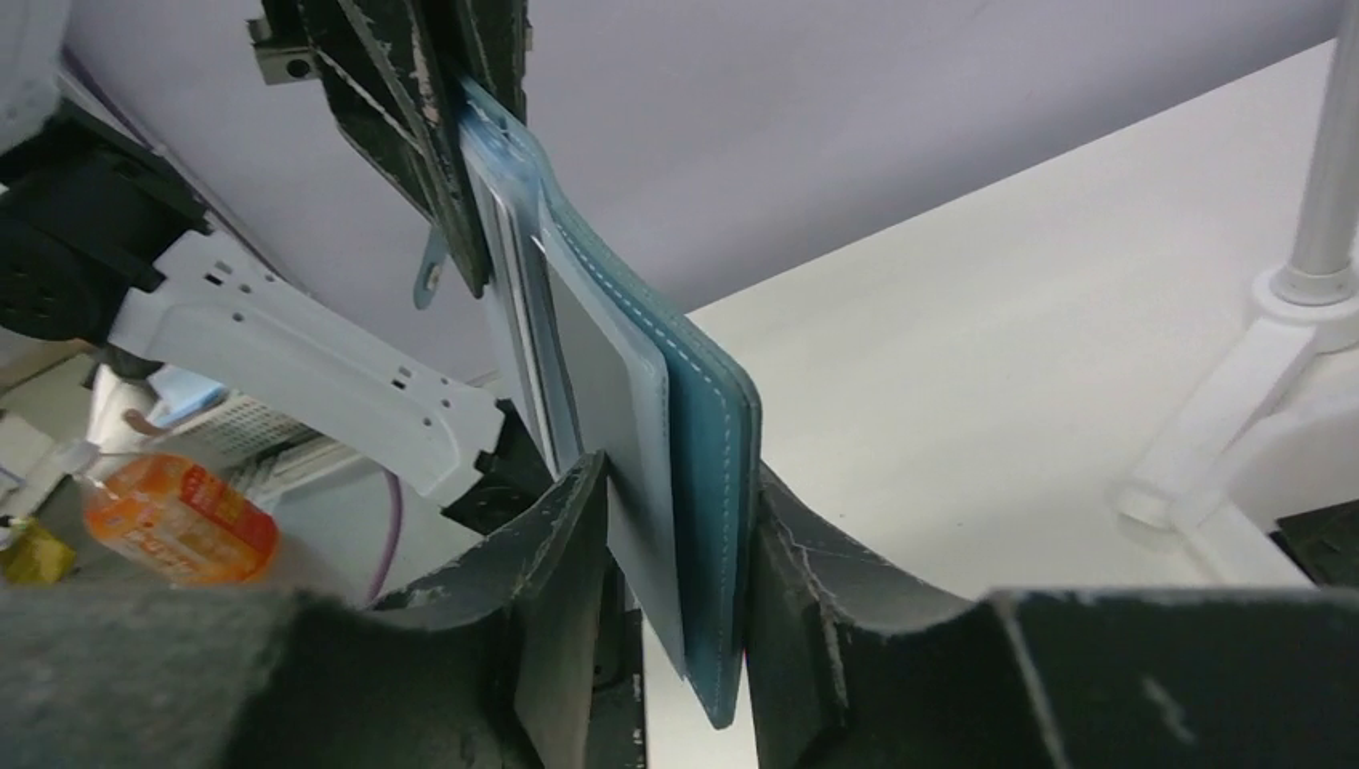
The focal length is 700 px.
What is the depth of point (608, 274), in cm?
11.8
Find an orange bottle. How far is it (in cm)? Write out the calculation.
Pixel: (167, 516)
Edges: (136, 561), (188, 460)
Size in the image = √((188 - 136)² + (561 - 460)²) = 114 px
True size ≈ 10.3 cm
Distance = focal length × true size / size in the image = 700 × 10.3 / 114 = 63.2 cm
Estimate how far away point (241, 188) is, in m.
0.64
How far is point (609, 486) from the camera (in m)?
0.15
